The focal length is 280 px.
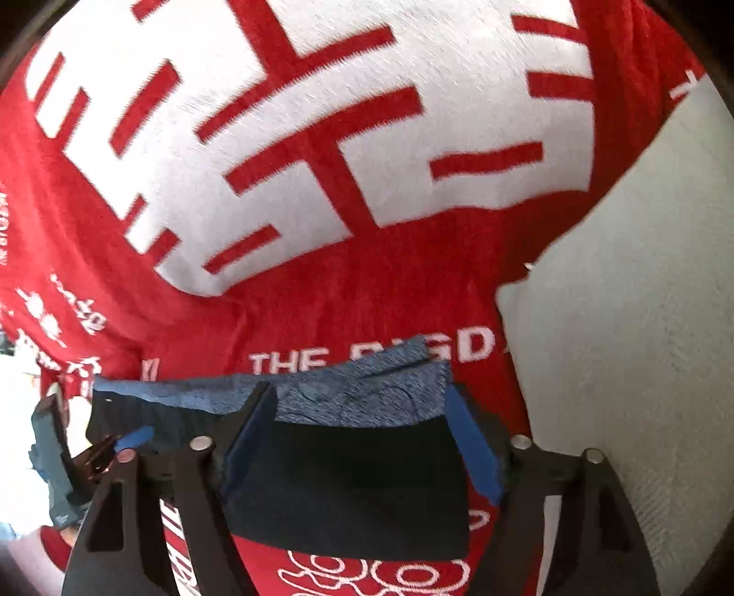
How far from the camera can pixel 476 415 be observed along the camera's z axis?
3.42 inches

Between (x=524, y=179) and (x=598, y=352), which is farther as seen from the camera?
(x=524, y=179)

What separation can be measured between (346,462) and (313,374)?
0.074 meters

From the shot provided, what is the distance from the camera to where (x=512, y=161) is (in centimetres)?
12.4

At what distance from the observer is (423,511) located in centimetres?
14.5

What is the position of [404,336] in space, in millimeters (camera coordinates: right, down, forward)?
(34, 18, 213)

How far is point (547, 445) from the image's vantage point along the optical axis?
0.121 metres

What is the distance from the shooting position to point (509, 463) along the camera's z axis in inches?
2.63

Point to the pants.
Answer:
(348, 486)

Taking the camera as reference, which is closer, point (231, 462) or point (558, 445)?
point (231, 462)

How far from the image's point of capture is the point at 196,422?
0.818 ft

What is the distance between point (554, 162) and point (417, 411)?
17.7cm

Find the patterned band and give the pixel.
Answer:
(367, 394)

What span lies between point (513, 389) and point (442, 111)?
177 mm

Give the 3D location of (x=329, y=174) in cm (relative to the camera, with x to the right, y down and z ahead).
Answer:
(-1.7, -7.5, 14.1)

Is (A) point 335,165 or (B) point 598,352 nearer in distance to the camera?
(B) point 598,352

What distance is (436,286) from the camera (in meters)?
0.210

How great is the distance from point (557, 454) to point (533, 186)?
0.147m

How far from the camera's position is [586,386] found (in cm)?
9.9
